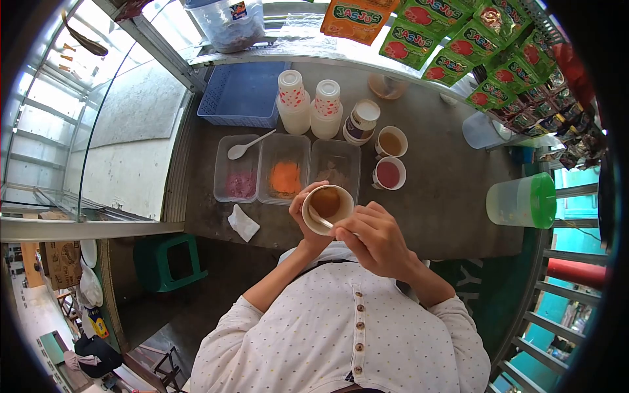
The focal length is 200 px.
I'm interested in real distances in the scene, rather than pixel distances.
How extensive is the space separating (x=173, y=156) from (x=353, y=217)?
1.475 ft

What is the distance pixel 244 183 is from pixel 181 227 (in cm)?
22.4

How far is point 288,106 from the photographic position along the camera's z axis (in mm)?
372

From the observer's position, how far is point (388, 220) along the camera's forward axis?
220 millimetres

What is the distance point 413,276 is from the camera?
241mm

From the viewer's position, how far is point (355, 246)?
0.221 metres

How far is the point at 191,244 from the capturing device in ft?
3.847

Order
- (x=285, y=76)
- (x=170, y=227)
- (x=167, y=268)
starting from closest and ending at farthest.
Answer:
(x=285, y=76)
(x=170, y=227)
(x=167, y=268)

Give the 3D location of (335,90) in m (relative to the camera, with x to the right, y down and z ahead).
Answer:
(0.052, -0.204, 0.325)

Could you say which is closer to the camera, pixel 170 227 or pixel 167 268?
pixel 170 227

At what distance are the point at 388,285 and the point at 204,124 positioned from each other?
0.604 m

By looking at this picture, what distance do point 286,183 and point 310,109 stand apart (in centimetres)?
19.2

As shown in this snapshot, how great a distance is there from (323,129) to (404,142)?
0.643 feet

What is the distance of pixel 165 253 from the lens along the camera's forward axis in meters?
0.902

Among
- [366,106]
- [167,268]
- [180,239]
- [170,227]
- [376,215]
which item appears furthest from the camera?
[180,239]

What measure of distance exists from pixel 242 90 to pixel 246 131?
0.135m

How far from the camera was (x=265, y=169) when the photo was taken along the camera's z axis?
1.650 feet

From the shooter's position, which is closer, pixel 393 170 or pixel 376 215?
pixel 376 215

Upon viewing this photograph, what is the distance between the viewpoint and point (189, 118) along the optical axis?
43.9 cm

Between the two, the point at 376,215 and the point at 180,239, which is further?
the point at 180,239

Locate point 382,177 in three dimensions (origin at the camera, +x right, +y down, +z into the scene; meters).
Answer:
(0.179, -0.058, 0.449)

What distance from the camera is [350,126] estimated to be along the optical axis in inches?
17.11

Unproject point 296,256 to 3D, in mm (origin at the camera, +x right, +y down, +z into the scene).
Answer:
(-19, 101, 369)
